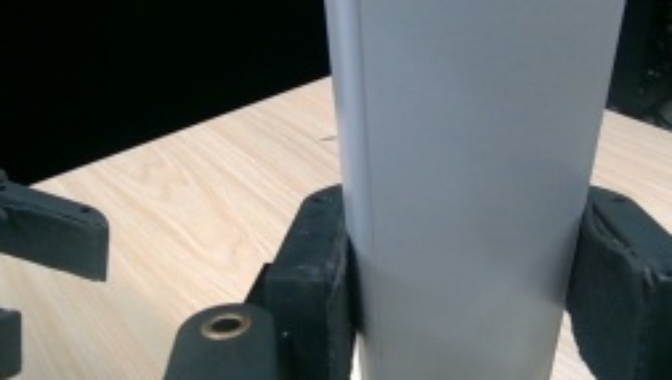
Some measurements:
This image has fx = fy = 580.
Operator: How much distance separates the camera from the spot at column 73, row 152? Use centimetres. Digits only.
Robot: 116.9
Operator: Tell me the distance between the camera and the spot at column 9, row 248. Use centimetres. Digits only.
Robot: 20.2
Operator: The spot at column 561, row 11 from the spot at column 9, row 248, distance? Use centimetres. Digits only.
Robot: 19.4
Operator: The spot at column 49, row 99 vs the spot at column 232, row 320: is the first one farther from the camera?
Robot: yes
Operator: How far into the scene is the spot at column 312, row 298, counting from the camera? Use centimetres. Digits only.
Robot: 7.1
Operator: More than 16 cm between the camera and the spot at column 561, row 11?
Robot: no
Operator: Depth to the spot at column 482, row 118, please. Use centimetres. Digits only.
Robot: 7.2
